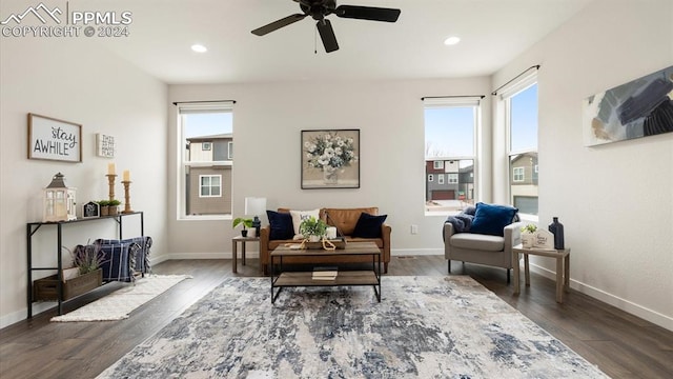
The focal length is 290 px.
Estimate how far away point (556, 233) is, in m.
2.859
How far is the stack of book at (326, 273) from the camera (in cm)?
288.9
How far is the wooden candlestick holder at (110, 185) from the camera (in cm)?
332.2
